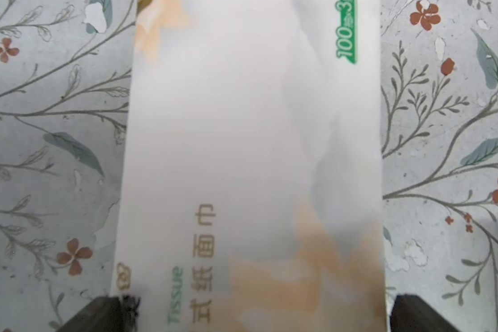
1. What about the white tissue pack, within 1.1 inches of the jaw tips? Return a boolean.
False
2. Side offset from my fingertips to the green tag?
1.1 inches right, approximately.
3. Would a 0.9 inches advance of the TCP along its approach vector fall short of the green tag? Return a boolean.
True
